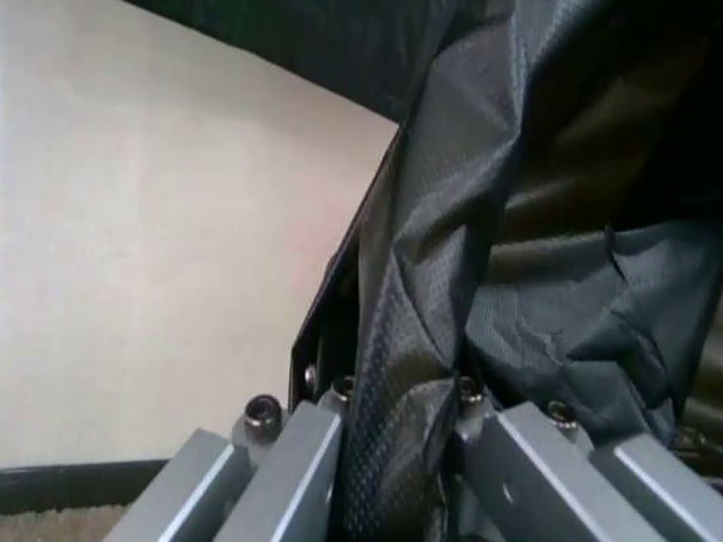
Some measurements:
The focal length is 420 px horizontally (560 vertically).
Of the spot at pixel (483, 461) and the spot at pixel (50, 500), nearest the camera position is the spot at pixel (483, 461).
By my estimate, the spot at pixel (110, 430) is 0.387 m from the camera.
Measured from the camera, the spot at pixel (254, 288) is 0.358 m away.
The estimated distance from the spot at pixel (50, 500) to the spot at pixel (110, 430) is 0.092 m.
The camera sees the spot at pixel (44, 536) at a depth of 0.392 m.
